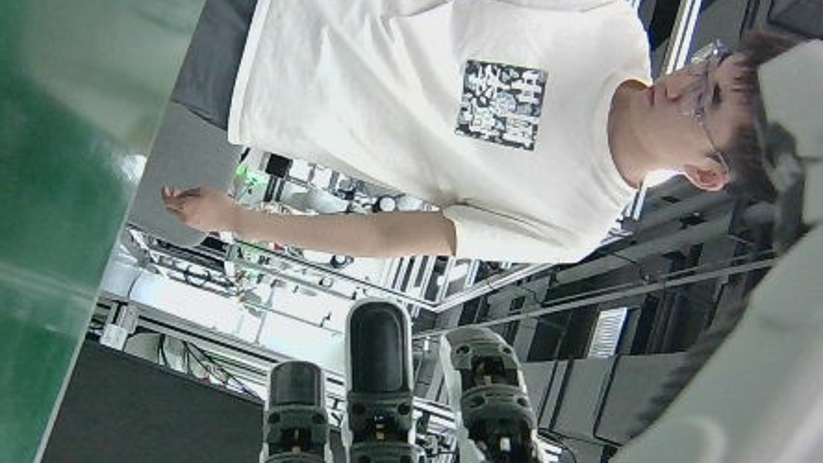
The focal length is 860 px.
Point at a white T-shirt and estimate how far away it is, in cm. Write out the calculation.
Position in the image: (464, 104)
Opposite edges: (242, 62), (608, 110)
Size in pixels = √((608 − 242)² + (110 − 62)²) = 369 px
Actual size ≈ 48.1 cm
Depth = focal length × actual size ÷ size in pixels = 860 × 48.1 ÷ 369 = 112.1 cm
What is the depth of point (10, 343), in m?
0.169
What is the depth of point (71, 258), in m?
0.204
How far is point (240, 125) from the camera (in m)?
1.153
